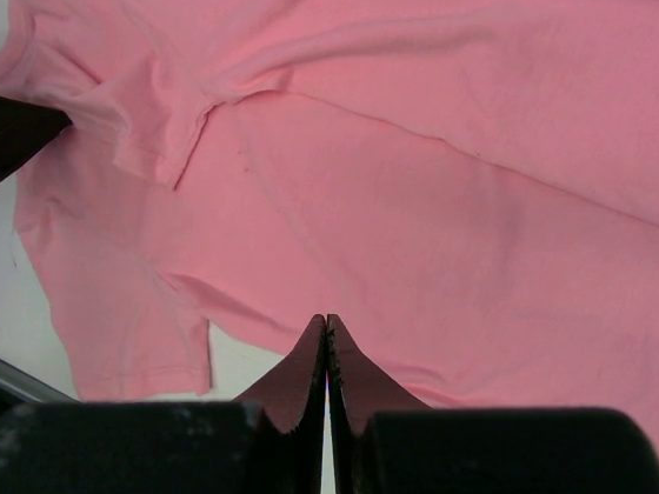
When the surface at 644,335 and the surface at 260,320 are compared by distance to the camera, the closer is the surface at 644,335.
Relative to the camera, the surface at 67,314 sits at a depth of 0.429 metres.
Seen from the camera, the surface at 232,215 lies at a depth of 0.343 metres.
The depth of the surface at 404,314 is 0.307 metres.
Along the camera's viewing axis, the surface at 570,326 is 0.270 metres out.
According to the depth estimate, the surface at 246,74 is 0.312 metres from the camera.
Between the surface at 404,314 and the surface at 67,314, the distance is 0.319 metres.
